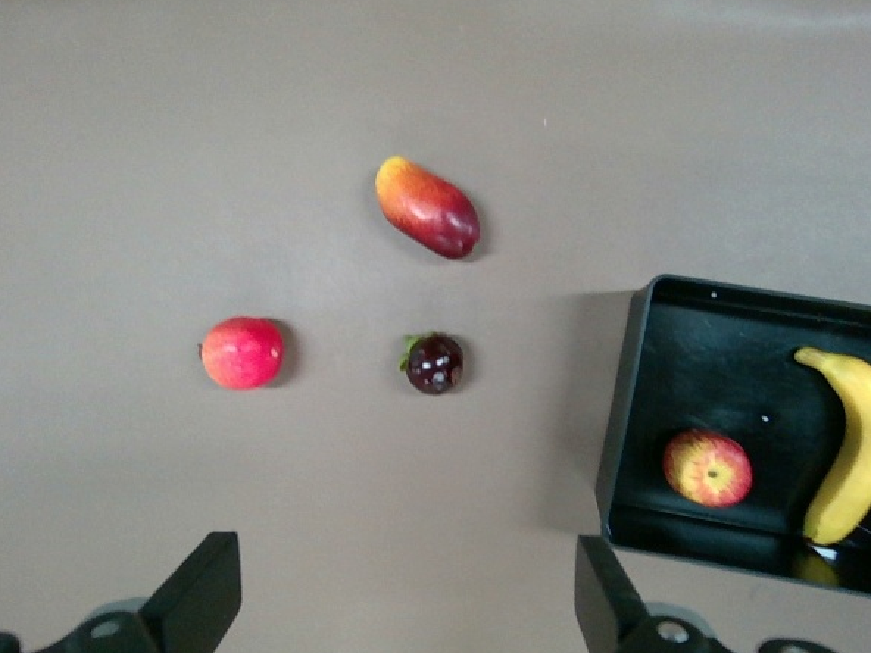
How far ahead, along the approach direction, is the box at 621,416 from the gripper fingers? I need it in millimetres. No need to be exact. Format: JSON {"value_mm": 336}
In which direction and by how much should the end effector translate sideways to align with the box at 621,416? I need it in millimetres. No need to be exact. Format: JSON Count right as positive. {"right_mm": 167}
